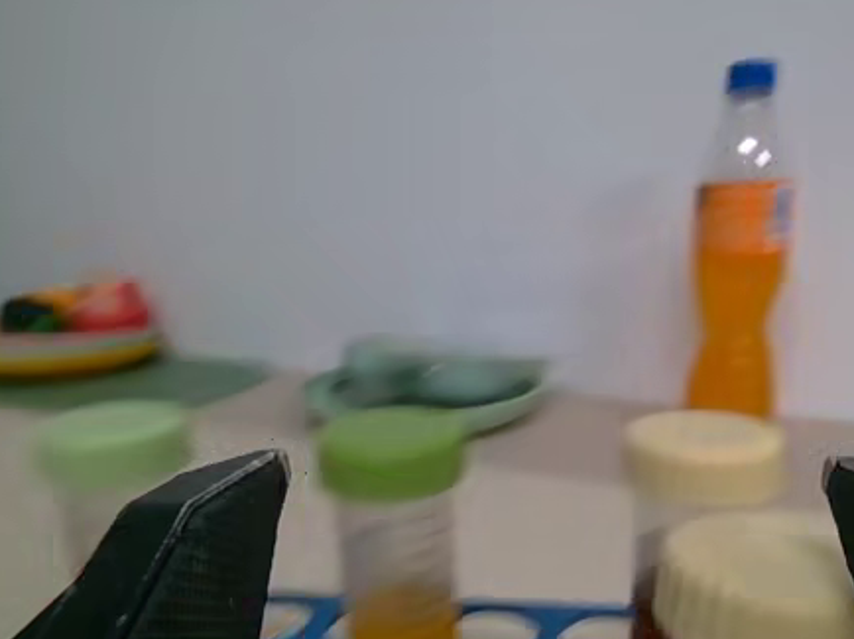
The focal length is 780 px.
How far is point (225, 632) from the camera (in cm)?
7.7
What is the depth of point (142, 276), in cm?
83.4
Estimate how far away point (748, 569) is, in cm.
11.3
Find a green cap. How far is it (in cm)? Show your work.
Position in the image: (386, 455)
Endpoints: (319, 454), (463, 454)
Span in pixels = 463 - 319 = 144 px
Actual span ≈ 3.3 cm
Depth = focal length × actual span / span in pixels = 780 × 3.3 / 144 = 17.9 cm
